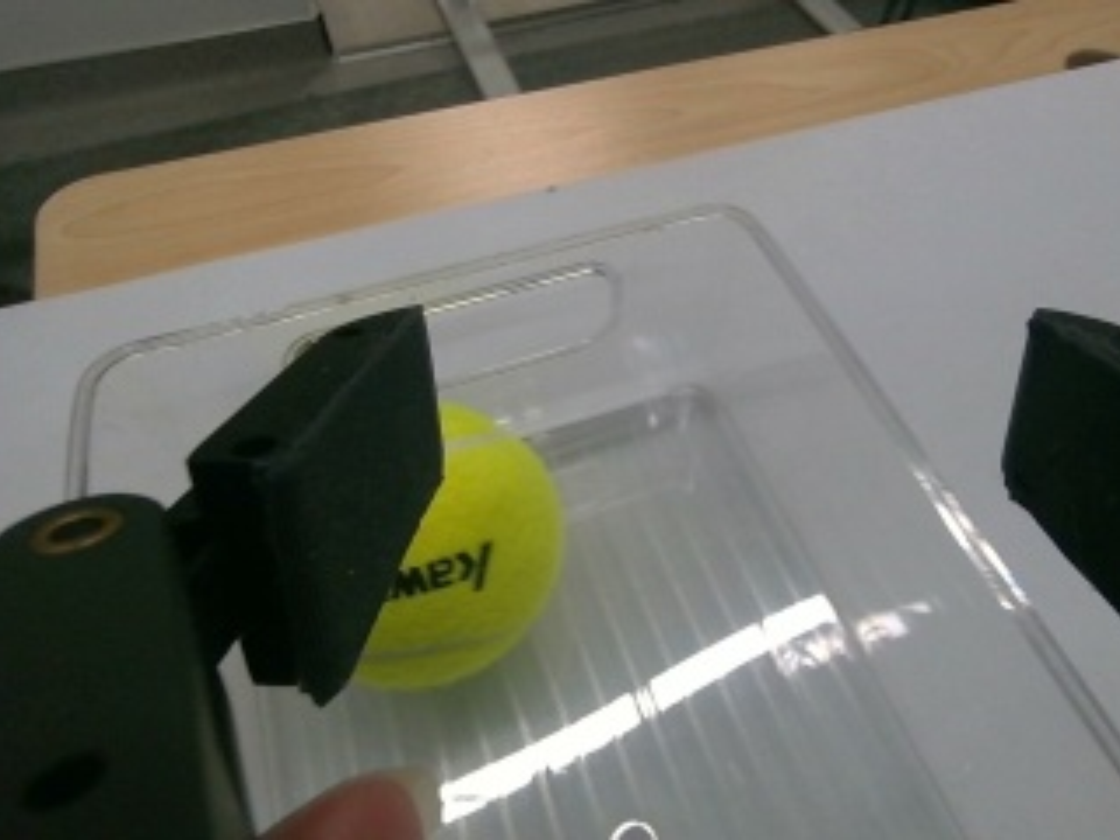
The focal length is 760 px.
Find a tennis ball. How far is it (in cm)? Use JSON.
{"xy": [481, 561], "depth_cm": 15.5}
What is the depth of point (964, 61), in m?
0.438
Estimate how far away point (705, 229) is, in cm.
30.6
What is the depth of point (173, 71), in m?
1.423
